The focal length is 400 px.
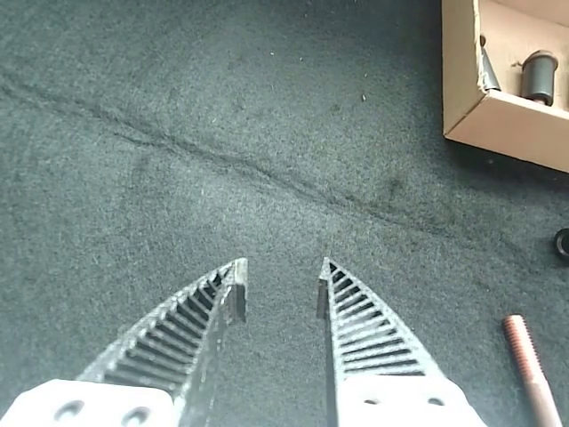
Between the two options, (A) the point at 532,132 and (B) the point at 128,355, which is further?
(A) the point at 532,132

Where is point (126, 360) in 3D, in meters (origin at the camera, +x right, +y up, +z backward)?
(-0.032, -0.033, -0.087)

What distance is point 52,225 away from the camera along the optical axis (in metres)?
0.17

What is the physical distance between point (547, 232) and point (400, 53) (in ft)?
0.44

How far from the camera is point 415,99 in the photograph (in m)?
0.24

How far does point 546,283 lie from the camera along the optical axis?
0.695 feet

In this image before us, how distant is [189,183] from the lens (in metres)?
0.19

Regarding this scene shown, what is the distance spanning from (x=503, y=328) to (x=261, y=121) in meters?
0.16

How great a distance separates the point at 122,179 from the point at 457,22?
217 mm

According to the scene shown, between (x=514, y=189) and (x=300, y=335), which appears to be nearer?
(x=300, y=335)

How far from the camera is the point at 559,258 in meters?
0.22

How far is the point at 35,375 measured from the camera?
0.471ft

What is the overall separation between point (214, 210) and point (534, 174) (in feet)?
0.63

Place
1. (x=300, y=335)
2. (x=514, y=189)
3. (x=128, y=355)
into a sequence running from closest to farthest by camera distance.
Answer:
(x=128, y=355) → (x=300, y=335) → (x=514, y=189)

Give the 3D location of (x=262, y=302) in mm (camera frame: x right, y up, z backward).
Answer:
(-6, -39, -170)

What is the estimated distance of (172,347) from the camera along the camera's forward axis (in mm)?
92

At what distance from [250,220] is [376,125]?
0.09 meters

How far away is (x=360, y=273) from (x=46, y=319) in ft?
0.43

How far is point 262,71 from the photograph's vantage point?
221 millimetres

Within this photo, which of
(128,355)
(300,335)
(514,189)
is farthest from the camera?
(514,189)

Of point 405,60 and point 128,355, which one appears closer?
point 128,355

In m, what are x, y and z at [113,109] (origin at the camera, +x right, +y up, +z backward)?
(-0.078, 0.047, -0.193)

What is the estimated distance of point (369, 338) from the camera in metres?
0.09
